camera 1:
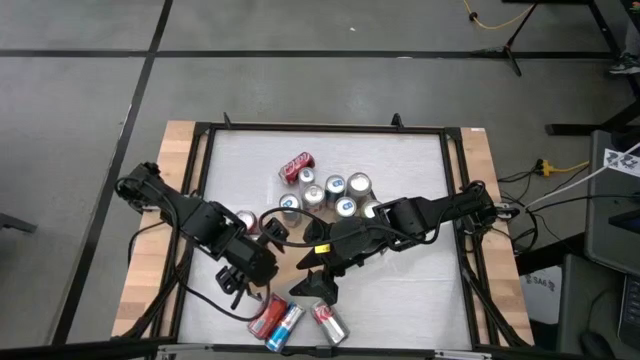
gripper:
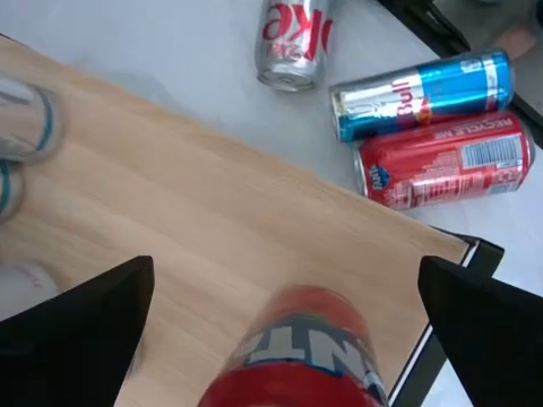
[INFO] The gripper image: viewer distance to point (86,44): 39.8 cm
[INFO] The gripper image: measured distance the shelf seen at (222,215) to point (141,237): 5.7 cm
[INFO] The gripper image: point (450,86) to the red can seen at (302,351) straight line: 25.8 cm
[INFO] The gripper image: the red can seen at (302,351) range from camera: 11.8 cm
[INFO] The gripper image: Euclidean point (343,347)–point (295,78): 25.0 cm
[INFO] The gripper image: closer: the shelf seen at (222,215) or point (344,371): point (344,371)
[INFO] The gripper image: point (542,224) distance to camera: 33.2 cm
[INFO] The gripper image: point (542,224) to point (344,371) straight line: 30.7 cm
